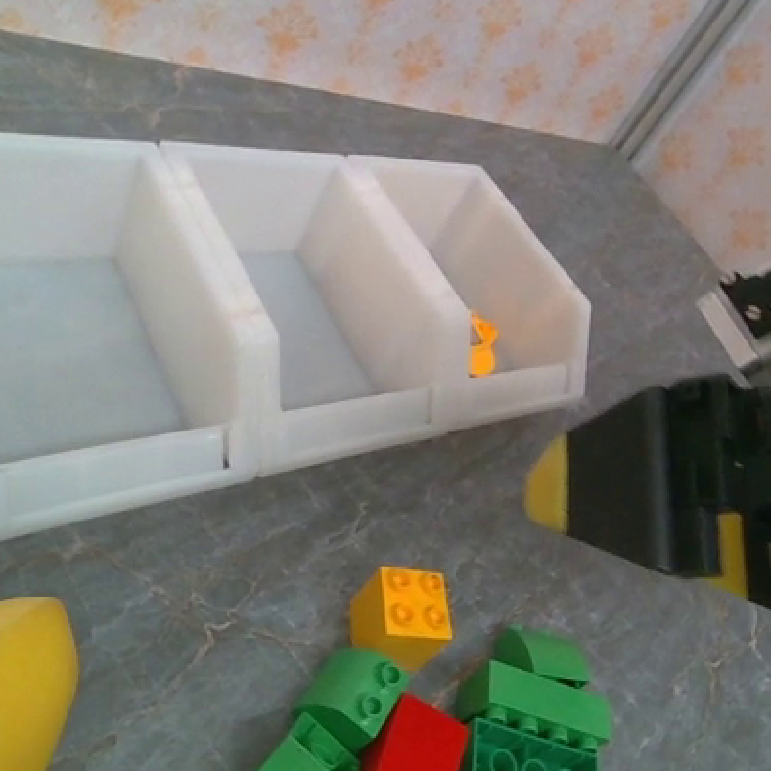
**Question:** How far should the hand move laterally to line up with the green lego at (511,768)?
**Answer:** right by 0.029 metres

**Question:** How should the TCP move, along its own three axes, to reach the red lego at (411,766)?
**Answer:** left by 0.012 metres, down by 0.203 metres and forward by 0.127 metres

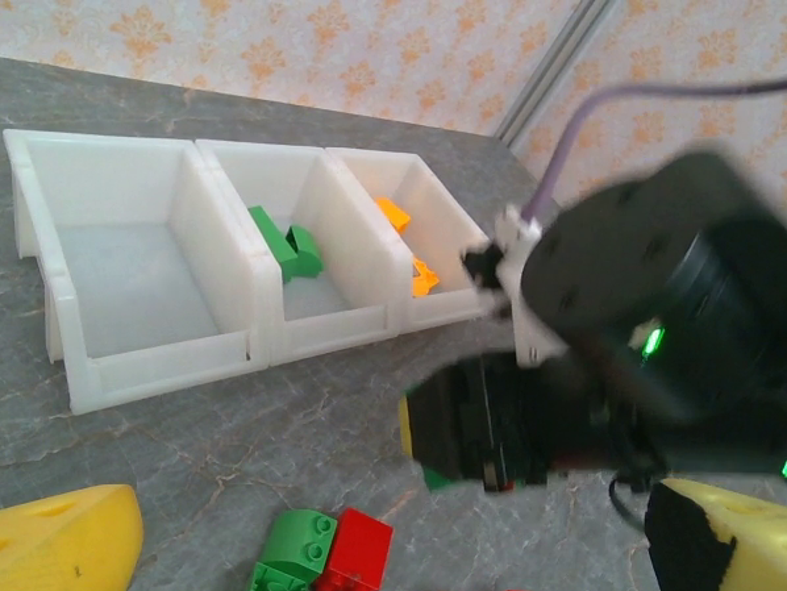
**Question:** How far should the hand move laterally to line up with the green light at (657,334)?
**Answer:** right by 0.072 metres

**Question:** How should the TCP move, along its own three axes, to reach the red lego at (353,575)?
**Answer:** left by 0.019 metres, down by 0.179 metres and forward by 0.123 metres

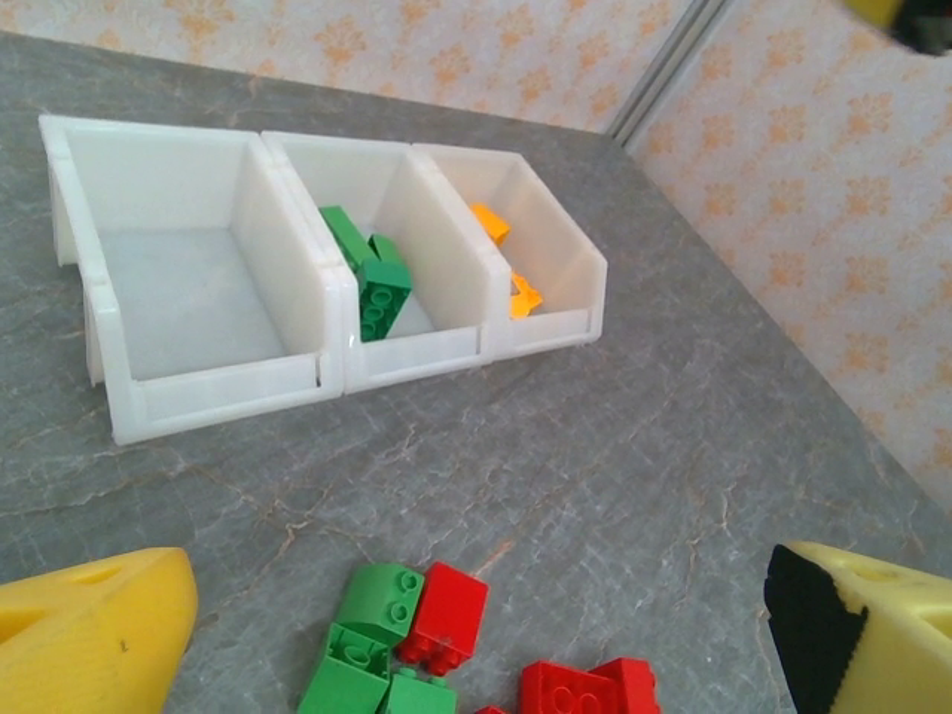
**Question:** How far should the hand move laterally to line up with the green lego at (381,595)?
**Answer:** left by 0.046 metres

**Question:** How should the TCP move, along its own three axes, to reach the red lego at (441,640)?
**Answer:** left by 0.016 metres, down by 0.171 metres and forward by 0.123 metres

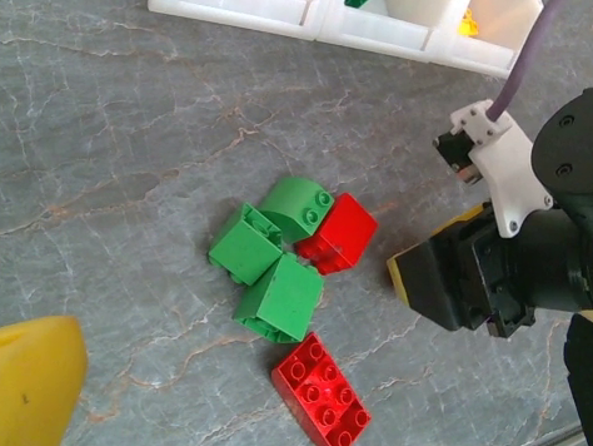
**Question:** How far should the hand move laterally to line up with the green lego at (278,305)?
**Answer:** left by 0.024 metres

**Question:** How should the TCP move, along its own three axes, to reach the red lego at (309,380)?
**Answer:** left by 0.006 metres, down by 0.164 metres and forward by 0.127 metres

